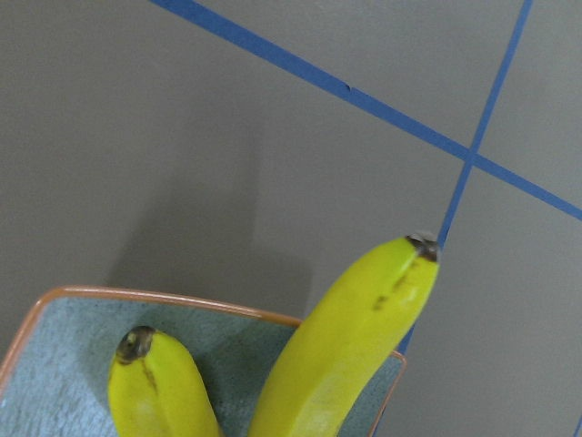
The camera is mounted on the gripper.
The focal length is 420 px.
the surface at (361, 189) vs the surface at (436, 291) farther: the surface at (436, 291)
the surface at (546, 380) depth: 19.6 inches
sensor-to-surface at (516, 221) distance: 15.6 inches
the surface at (79, 38) distance to camera: 7.7 inches
the surface at (462, 84) range from camera: 12.6 inches
sensor-to-surface at (294, 371) distance: 6.5 inches
distance the surface at (546, 380) to the surface at (361, 189): 15.2 inches
